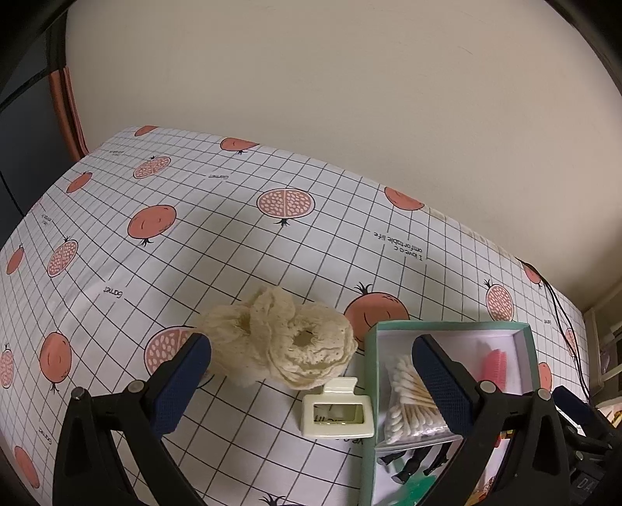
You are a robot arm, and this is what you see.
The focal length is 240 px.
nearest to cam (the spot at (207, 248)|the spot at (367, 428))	The spot at (367, 428)
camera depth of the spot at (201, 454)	13.1 centimetres
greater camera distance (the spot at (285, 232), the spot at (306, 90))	The spot at (306, 90)
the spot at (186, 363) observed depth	7.9 centimetres
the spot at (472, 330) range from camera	20.3 centimetres
